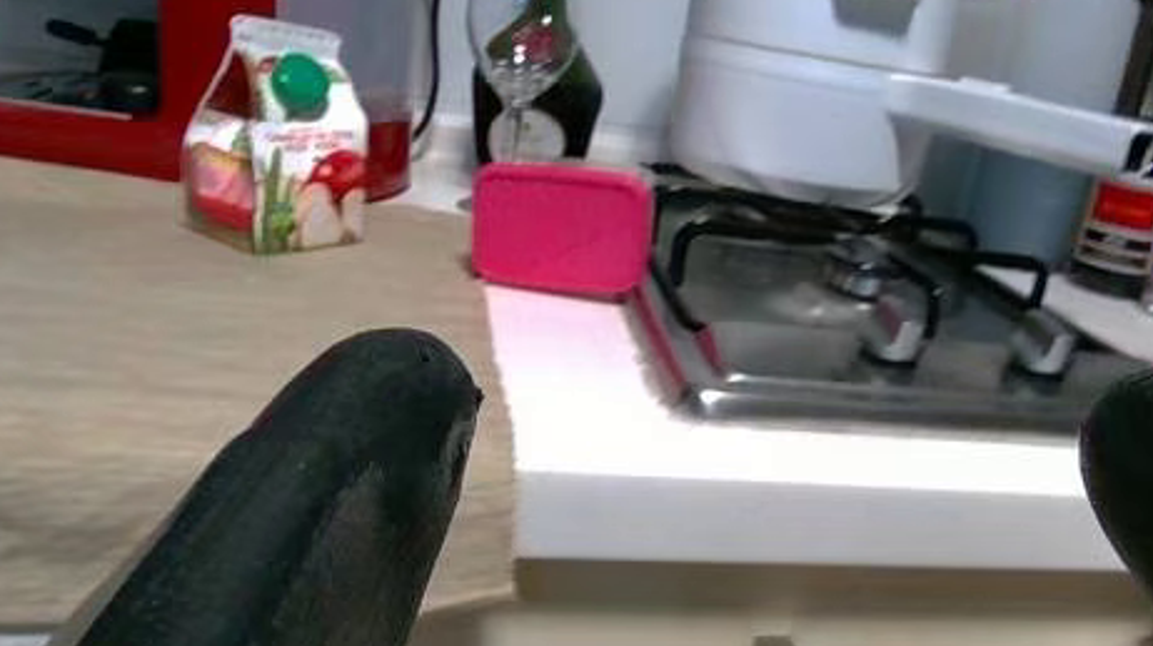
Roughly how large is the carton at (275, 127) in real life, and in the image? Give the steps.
True size ≈ 12.3 cm
Endpoints: (269, 253), (281, 22)
Apparent size = √((281 − 269)² + (253 − 22)²) = 231 px
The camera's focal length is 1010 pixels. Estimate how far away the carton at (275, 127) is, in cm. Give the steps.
Distance = focal length × true size / apparent size = 1010 × 12.3 / 231 = 53.8 cm
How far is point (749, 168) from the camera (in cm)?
68.4
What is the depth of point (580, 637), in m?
0.391
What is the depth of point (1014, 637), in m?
0.430
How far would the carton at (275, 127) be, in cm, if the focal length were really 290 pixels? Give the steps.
Distance = focal length × true size / apparent size = 290 × 12.3 / 231 = 15.4 cm
